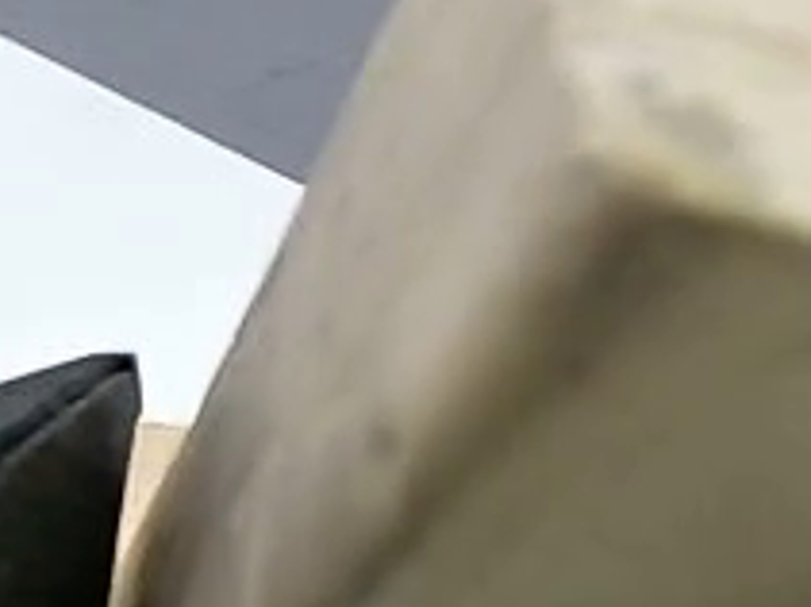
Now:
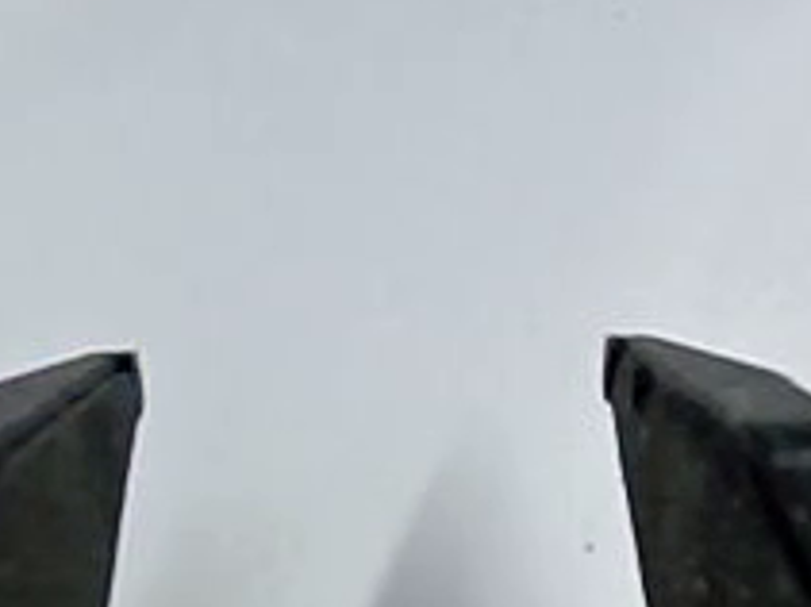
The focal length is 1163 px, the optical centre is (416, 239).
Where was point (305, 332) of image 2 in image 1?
out of view
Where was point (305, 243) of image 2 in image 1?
out of view
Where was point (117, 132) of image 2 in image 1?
out of view
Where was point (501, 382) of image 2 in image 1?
out of view
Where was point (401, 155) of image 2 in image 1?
out of view
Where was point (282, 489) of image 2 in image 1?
out of view
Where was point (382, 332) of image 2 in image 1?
out of view
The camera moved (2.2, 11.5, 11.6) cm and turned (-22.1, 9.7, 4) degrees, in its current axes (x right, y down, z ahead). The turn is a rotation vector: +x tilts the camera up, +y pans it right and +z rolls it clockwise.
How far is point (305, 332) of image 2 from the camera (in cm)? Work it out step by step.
Same point in image 1: out of view, so can't triangulate
Estimated depth ≈ 14.7 cm
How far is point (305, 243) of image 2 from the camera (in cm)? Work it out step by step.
Same point in image 1: out of view, so can't triangulate
Estimated depth ≈ 15.6 cm
